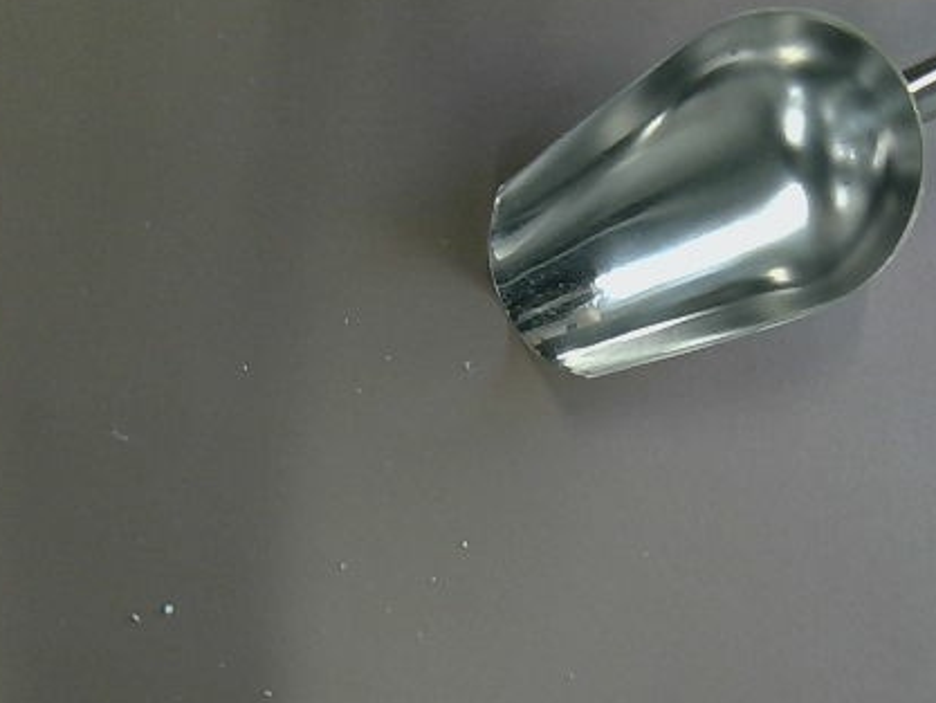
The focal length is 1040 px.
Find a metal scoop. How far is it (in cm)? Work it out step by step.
Pixel: (744, 185)
Opposite edges: (750, 14), (903, 233)
Size in the image = √((903 - 750)² + (233 - 14)²) = 267 px
Physical size ≈ 8.7 cm
Depth = focal length × physical size / size in the image = 1040 × 8.7 / 267 = 33.9 cm
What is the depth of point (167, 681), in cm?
35.6
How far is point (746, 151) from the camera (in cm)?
34.4
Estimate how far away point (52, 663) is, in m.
0.350
